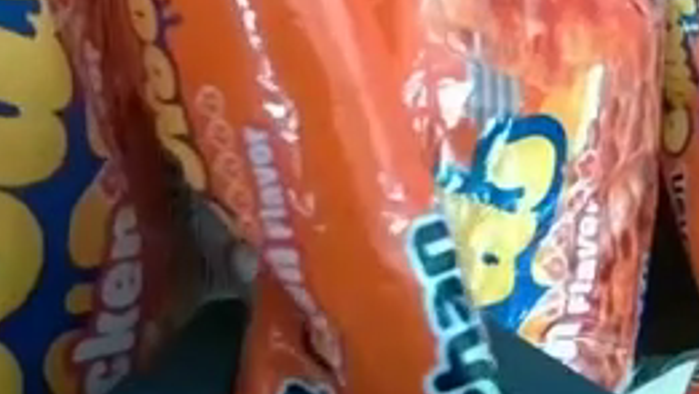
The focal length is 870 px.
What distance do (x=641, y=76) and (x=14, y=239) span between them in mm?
90

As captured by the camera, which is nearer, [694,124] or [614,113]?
[614,113]

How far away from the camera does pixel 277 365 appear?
3.19 inches

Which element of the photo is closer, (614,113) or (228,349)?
(228,349)

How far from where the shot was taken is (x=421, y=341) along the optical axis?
7.5 cm

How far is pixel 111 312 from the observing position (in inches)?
3.68

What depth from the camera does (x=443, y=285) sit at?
2.98 inches

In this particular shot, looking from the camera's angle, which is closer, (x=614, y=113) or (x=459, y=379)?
(x=459, y=379)

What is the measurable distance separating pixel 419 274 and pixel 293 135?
0.052 feet

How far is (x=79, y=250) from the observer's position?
8.8 cm

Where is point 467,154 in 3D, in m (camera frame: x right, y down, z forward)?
(0.013, -0.005, 0.097)

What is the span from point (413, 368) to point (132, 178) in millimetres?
38

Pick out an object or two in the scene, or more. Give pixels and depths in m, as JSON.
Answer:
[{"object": "red-orange Maruchan packet", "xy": [352, 226], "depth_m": 0.075}]

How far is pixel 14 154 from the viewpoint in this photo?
0.081m

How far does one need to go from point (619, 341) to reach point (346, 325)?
0.064 metres

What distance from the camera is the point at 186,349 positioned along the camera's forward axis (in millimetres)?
87

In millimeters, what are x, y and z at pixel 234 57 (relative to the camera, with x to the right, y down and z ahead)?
(-10, -12, 74)

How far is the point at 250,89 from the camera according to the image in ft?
0.244
